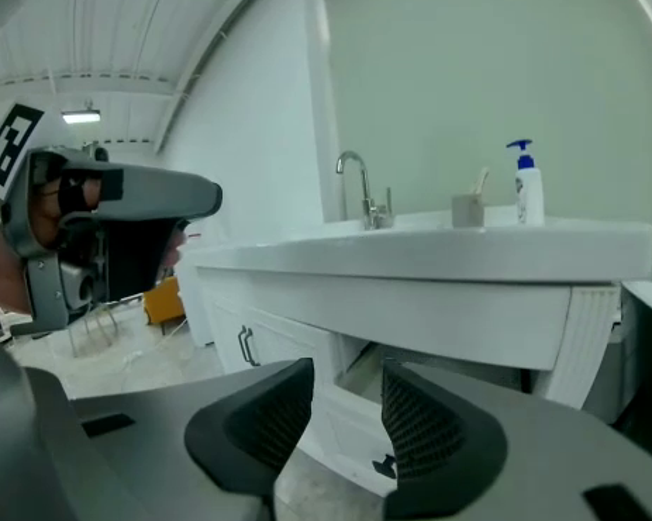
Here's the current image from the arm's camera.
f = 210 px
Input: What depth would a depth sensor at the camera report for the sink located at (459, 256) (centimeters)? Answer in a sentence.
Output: The depth is 16.9 cm.
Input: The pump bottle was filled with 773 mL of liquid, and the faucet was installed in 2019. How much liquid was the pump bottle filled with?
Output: 773 mL
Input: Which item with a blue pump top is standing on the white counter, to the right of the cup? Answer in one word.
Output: Bottle
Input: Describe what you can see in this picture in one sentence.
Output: Past two black gripper fingers is a white bathroom vanity with a metal faucet, a cup and a pump bottle on top, with another hand-held gripper device at the left and an orange piece of furniture in the background.
